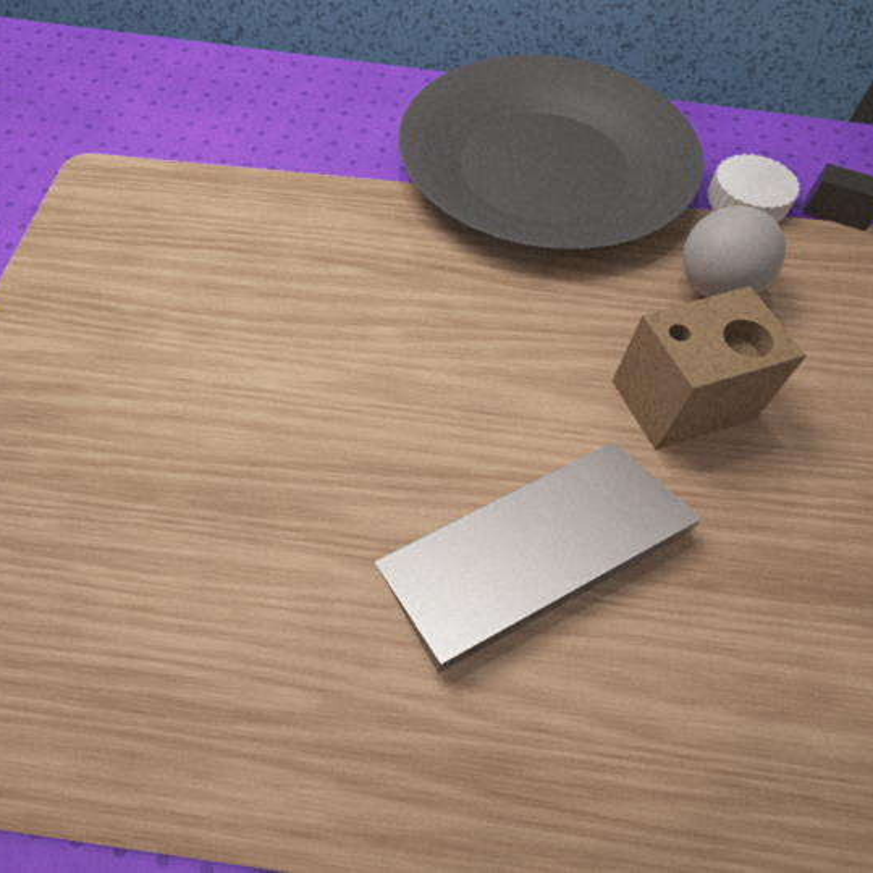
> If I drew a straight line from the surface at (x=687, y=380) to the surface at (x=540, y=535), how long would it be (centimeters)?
10.5 cm
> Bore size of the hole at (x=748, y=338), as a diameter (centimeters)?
2.5 cm
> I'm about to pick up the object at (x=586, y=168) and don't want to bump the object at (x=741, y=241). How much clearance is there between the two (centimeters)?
1.7 cm
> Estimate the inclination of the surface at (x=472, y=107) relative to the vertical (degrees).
67°
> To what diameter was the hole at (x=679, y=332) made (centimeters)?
1.1 cm
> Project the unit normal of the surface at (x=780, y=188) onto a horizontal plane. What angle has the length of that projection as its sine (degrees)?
0°
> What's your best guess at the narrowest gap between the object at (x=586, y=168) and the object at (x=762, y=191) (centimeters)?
1.2 cm
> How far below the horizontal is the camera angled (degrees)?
58°
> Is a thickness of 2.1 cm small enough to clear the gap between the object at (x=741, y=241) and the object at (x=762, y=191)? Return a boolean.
true
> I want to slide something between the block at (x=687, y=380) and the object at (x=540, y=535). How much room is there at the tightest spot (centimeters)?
1.7 cm
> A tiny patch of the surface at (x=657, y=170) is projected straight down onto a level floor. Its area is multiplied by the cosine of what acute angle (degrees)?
25°
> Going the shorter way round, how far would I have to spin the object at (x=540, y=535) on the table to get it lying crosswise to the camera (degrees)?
31°
